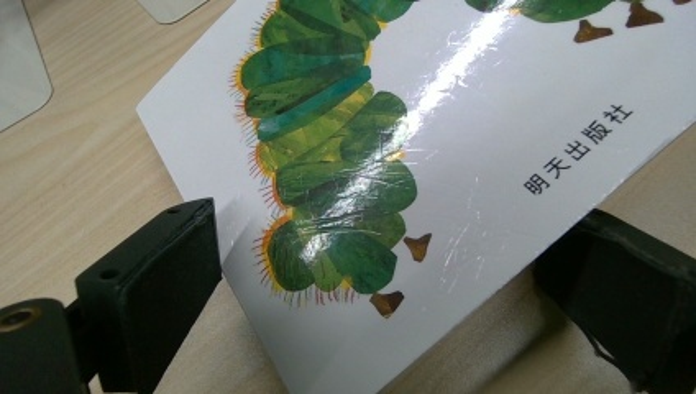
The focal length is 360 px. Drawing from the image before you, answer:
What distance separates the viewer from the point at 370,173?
0.08 m

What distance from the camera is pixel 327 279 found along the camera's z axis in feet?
0.26

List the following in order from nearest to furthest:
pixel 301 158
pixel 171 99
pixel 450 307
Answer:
pixel 450 307 < pixel 301 158 < pixel 171 99

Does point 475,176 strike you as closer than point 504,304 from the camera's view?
Yes

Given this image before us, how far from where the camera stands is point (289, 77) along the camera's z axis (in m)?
0.11

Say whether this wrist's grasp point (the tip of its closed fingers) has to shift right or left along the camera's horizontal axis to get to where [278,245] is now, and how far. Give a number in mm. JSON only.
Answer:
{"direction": "left", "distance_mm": 26}

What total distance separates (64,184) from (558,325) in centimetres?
18.3

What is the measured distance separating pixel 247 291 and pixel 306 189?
28mm

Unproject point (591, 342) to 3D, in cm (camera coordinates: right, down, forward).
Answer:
(6.1, 3.6, 8.8)

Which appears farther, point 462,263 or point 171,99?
point 171,99

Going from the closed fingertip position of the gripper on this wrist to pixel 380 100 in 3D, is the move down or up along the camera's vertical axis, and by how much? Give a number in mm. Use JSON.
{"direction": "up", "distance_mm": 31}

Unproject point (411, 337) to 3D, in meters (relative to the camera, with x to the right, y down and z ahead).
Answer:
(0.012, 0.027, 0.070)

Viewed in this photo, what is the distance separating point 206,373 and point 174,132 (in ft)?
0.26

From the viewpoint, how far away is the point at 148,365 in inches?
2.50

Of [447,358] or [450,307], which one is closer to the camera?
[450,307]

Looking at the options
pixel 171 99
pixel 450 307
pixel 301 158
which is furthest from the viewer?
pixel 171 99

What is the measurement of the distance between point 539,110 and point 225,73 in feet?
0.33

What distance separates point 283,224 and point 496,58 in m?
0.06

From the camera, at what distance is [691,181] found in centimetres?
10.2

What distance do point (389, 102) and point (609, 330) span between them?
6.6 cm

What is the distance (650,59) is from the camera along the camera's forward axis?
7.3 centimetres

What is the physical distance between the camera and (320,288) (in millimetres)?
79

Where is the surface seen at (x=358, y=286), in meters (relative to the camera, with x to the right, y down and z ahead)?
(0.002, 0.019, 0.076)

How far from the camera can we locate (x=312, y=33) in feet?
0.37

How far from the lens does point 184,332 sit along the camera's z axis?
7.5cm

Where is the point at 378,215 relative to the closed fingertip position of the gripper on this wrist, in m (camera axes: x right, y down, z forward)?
(-0.003, -0.003, -0.035)

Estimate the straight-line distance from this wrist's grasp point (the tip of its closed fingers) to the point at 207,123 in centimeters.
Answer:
6.6
